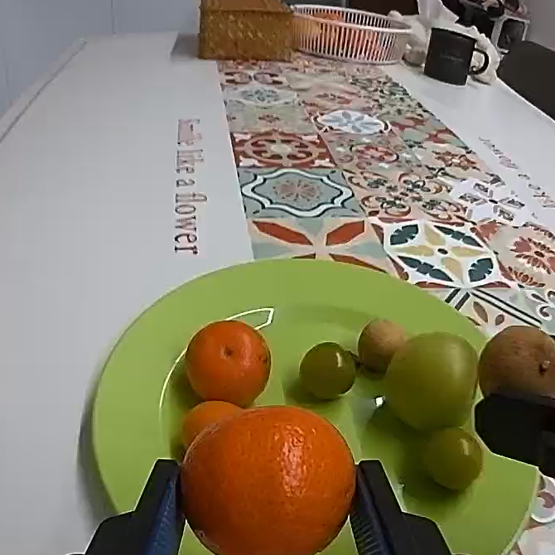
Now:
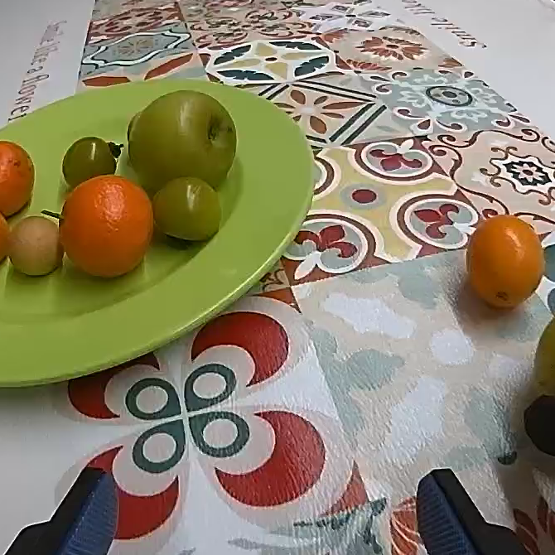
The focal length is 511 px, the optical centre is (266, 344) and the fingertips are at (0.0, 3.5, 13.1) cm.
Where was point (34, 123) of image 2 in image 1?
[234, 283]
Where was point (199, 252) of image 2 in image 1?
[460, 502]
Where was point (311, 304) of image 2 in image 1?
[530, 551]
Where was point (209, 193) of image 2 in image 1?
[475, 450]
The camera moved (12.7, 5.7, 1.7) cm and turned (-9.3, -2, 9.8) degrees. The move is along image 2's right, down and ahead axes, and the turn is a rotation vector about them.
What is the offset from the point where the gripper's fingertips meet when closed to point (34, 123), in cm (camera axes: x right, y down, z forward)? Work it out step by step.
In image 1: (234, 283)
Lens distortion: too large to triangulate
Depth ~ 27.1 cm
Right of the camera ~ -14.4 cm
Down from the camera ~ -13.8 cm
Offset = (right, down, depth) - fingertips = (-14.4, -13.8, 27.1) - (0.0, 3.5, 13.1) = (-14.4, -17.3, 14.0) cm
Between the fingers? no
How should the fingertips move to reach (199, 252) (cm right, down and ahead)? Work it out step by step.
In image 1: (460, 502)
Lens distortion: noticeable, but triangulation still works here
With the camera's turn undone = (460, 502) rotated by (9.3, 2, -9.8) degrees = (491, 381)
Parallax in x = 491 - 199 = 292 px
Pixels from centre = 491 - 266 = 225 px
Depth = (focal length * move right - pixels from centre * move ahead) / parallax = (511 * 12.7 - 225 * 1.7) / 292 = (6489.7 - 382.5) / 292 = 6107.2 / 292 = 20.9 cm
Right of the camera = (x - centre x) * depth / focal length = (199 - 266) * 20.9 / 511 = -2.7 cm
Down from the camera = (y - centre y) * depth / focal length = (252 - 344) * 20.9 / 511 = -3.8 cm
Offset = (right, down, depth) - fingertips = (-2.7, -3.8, 20.9) - (0.0, 3.5, 13.1) = (-2.7, -7.3, 7.8) cm
Between the fingers? no
